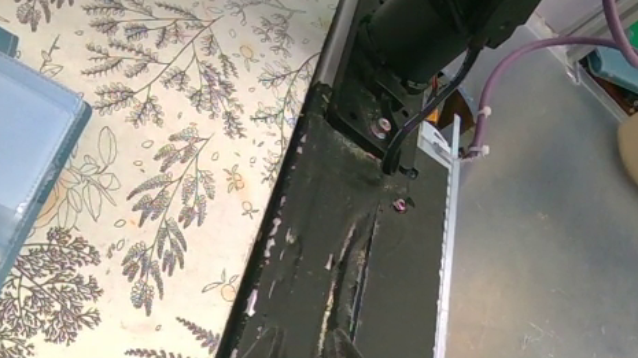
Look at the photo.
(1) need to line the fingers up with the floral-printed table covering near (172,18), which way, left or right?
Solution: left
(2) Where along the depth axis is the floral-printed table covering near (172,18), counting from the camera? Measure in centimetres.
Solution: 33
